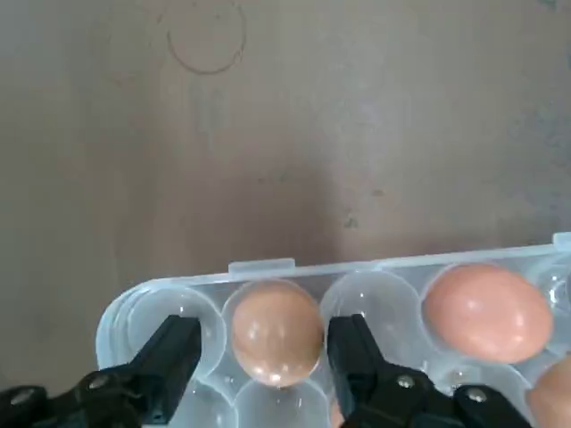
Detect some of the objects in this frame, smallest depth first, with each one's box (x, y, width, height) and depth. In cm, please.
- brown egg: [233, 280, 91, 107], 13.2 cm
- brown egg: [423, 264, 130, 99], 14.0 cm
- clear plastic egg tray: [96, 233, 475, 195], 16.9 cm

